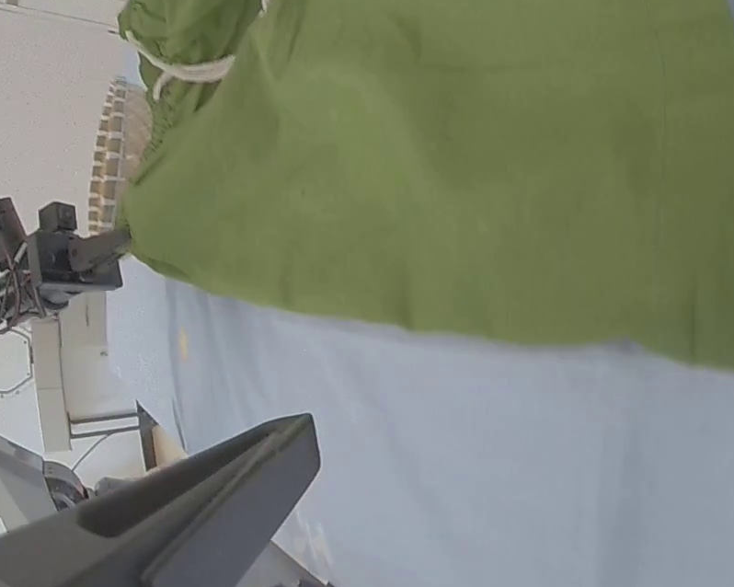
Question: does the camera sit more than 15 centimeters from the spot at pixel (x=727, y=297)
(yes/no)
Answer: no

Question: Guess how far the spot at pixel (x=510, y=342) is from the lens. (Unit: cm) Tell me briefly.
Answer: Around 16 centimeters.

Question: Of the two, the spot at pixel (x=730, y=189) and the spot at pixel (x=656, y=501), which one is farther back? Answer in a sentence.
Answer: The spot at pixel (x=656, y=501) is further.

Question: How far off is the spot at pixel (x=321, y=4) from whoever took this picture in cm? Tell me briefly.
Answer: About 23 centimeters.

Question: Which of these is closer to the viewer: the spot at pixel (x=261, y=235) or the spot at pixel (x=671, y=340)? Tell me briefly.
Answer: Looks like the spot at pixel (x=671, y=340).

